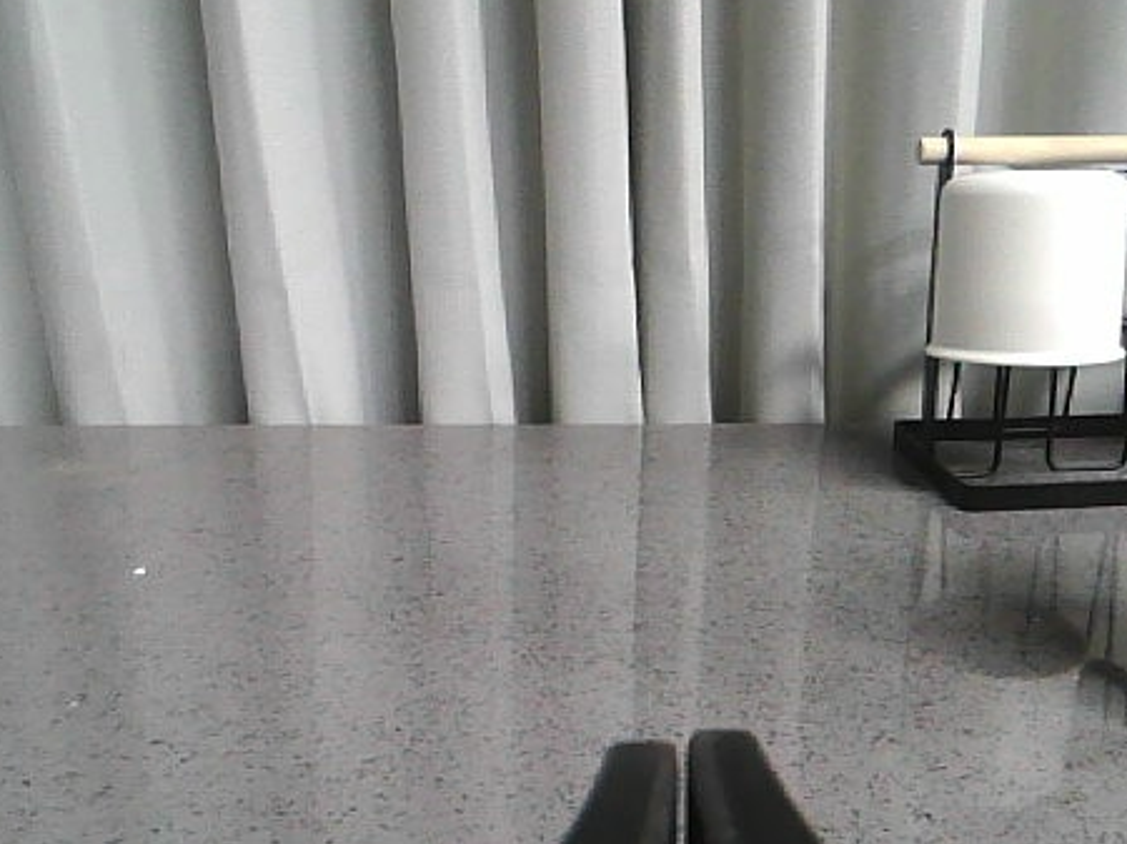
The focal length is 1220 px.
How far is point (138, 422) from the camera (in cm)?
77.7
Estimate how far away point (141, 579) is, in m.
0.528
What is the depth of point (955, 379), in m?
0.687
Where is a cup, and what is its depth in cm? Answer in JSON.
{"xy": [1030, 271], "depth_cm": 57.5}
